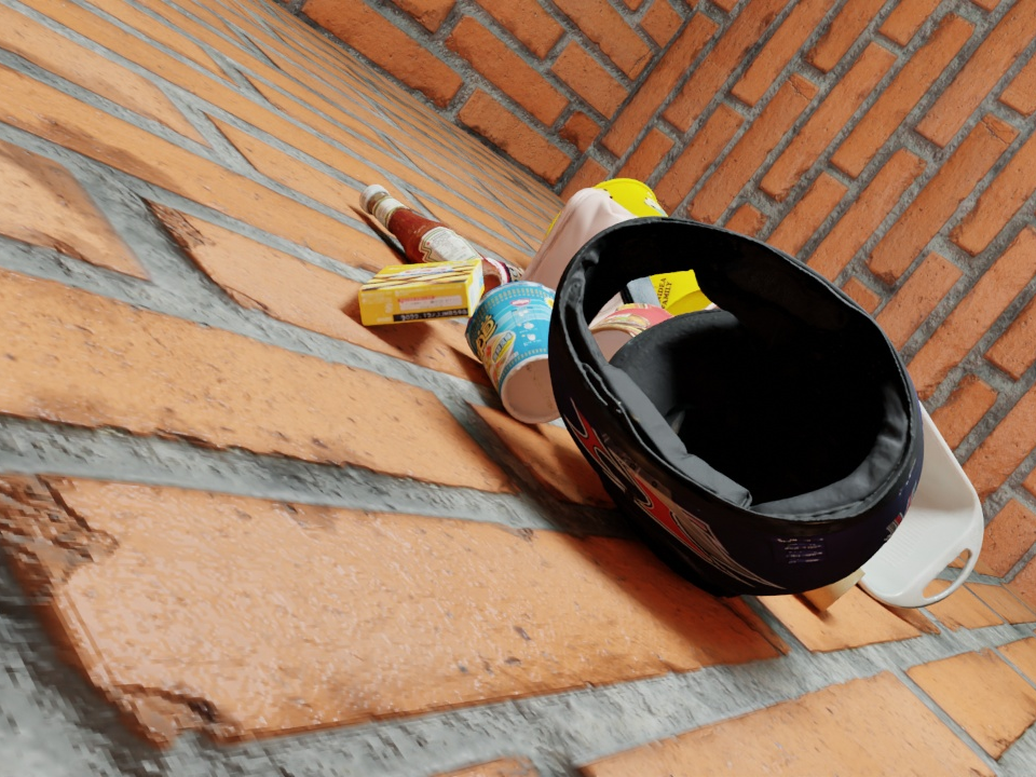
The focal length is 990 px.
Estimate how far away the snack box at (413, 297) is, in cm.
84.3
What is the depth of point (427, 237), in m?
1.050
